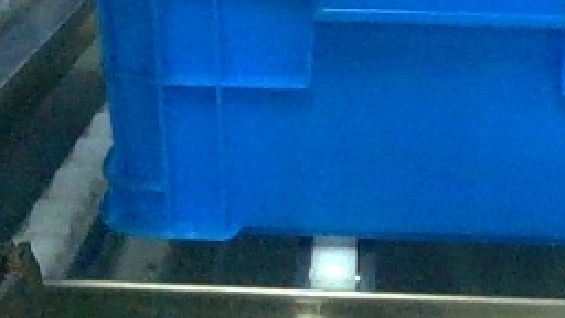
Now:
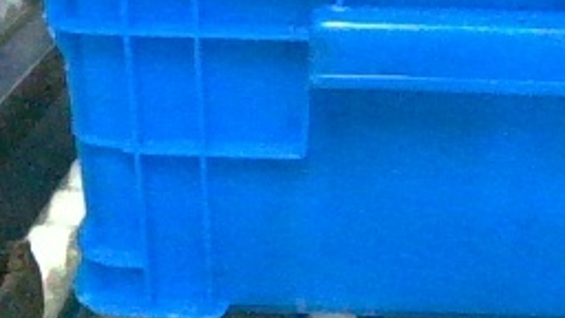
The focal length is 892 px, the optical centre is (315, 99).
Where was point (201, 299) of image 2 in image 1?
[216, 220]
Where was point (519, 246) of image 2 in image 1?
[501, 169]
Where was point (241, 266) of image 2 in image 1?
[252, 190]
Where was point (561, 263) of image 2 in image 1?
[539, 186]
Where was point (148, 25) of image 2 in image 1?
out of view
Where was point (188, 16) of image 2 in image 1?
out of view
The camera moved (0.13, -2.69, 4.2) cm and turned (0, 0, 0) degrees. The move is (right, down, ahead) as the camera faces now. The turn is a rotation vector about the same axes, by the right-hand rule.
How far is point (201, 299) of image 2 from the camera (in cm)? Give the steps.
Same point in image 1: (216, 220)
Lens distortion: small
Corrected for the turn = (216, 220) rotated by (0, 0, 0) degrees = (216, 220)
Disparity in y = 220 − 299 = -79 px
Pixels from centre = 220 − 99 = 121 px
Depth = (focal length × move down − pixels from centre × move ahead) ÷ disparity = (892 × (-2.69) − 121 × 4.2) ÷ (-79) = (-2399.48 − 508.2) ÷ (-79) = -2907.68 ÷ (-79) = 36.8 cm
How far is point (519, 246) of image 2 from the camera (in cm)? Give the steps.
Same point in image 1: (501, 169)
Lens distortion: small
Corrected for the turn = (501, 169) rotated by (0, 0, 0) degrees = (501, 169)
Disparity in y = 169 − 246 = -77 px
Pixels from centre = 169 − 99 = 70 px
Depth = (focal length × move down − pixels from centre × move ahead) ÷ disparity = (892 × (-2.69) − 70 × 4.2) ÷ (-77) = (-2399.48 − 294) ÷ (-77) = -2693.48 ÷ (-77) = 35.0 cm
